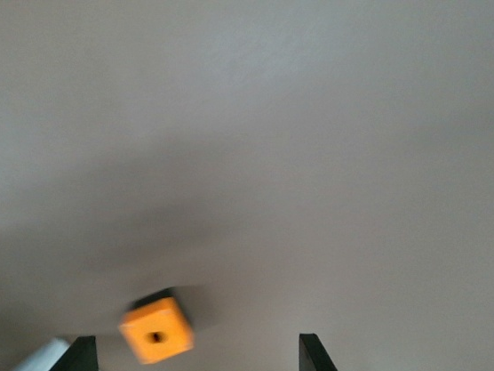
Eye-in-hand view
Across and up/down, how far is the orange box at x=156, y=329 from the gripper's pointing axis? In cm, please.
left: 7.9 cm, down: 14.4 cm
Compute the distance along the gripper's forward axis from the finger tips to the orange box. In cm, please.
~31.9 cm
